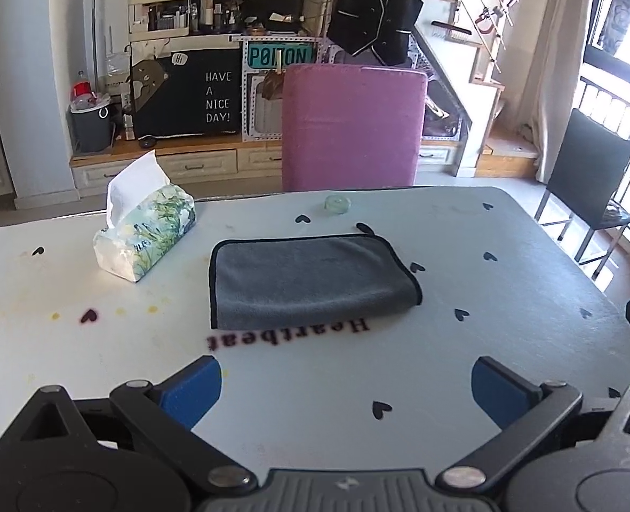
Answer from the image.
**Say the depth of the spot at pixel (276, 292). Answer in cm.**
56.3 cm

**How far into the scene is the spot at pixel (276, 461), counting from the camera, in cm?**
38.3 cm

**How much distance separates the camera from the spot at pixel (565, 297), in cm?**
61.2 cm

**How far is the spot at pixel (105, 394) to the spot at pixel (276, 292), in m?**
0.275 m

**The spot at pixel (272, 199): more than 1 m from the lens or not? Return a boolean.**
false

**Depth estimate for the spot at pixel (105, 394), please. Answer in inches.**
16.5 in

